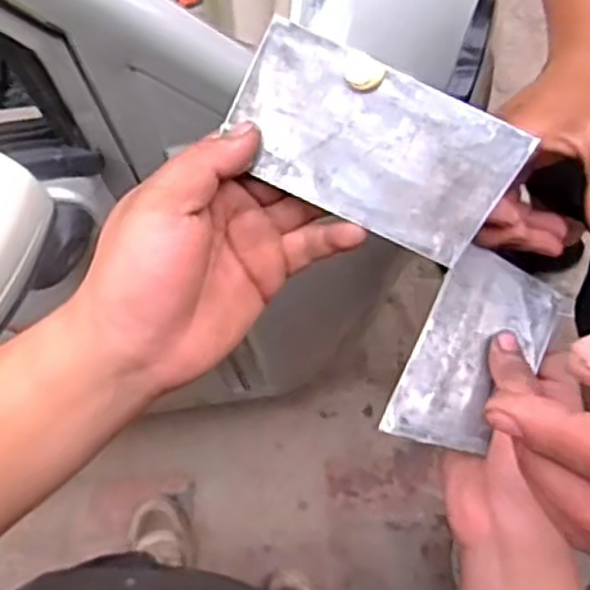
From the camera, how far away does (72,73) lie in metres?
0.576

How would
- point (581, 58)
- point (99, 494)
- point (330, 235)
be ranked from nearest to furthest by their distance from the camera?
point (330, 235)
point (581, 58)
point (99, 494)

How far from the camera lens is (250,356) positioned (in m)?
1.194

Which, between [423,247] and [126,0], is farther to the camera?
[126,0]

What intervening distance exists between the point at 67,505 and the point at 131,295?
4.150 feet

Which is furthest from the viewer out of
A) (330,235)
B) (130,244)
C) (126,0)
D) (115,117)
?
(115,117)

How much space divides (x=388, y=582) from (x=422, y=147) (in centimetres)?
113.2

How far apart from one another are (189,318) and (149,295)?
27 millimetres

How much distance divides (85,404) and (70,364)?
2.1 cm

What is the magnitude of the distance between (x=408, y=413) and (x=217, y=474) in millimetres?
1098

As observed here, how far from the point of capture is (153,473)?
4.951 feet

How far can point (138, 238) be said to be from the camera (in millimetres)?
346

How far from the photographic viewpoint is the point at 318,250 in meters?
0.402

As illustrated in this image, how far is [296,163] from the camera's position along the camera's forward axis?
0.382 metres

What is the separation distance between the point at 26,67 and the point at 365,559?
108.0cm

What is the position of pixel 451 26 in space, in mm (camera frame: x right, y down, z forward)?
(151, -259, 758)

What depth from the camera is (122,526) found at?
150.5cm

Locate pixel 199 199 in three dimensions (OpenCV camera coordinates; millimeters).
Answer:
(-43, -43, 360)

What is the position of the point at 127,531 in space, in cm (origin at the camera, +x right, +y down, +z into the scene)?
(-30.8, 43.6, 149.2)

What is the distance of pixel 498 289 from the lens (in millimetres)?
476

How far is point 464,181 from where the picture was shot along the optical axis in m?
0.379

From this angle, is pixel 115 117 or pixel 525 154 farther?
pixel 115 117

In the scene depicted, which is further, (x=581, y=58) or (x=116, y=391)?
(x=581, y=58)
